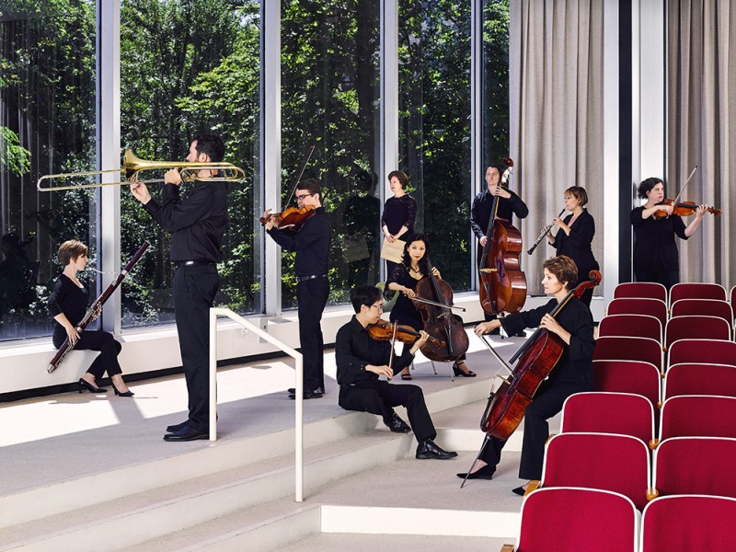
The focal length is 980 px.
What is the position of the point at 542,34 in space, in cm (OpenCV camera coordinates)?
(171, -237, 957)

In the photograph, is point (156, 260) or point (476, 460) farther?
point (156, 260)

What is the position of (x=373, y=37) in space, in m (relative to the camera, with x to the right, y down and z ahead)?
(0.05, -2.12, 8.69)

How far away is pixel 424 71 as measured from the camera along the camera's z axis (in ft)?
30.5

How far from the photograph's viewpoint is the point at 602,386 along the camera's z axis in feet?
15.4

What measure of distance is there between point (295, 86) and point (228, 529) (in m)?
4.62

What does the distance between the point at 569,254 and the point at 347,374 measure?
2298 mm

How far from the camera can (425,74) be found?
9.29m

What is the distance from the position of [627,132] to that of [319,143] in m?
2.77

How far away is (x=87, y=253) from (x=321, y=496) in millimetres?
2602

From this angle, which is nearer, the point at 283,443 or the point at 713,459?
the point at 713,459

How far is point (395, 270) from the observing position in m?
6.42

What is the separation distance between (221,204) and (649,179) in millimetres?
3497

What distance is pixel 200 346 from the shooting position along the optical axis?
4.75 meters

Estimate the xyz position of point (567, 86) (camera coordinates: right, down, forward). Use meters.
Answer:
(1.93, -1.83, 9.47)

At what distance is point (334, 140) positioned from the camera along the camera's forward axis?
8305 millimetres

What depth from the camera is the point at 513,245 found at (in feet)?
22.0

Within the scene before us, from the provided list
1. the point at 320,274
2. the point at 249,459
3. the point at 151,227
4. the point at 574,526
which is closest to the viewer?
the point at 574,526

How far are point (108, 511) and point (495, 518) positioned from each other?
1660 mm

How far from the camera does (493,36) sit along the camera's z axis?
9.96m

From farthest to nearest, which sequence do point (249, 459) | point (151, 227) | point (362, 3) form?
point (362, 3) > point (151, 227) > point (249, 459)

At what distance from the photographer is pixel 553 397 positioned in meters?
4.68

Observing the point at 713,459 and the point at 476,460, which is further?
the point at 476,460
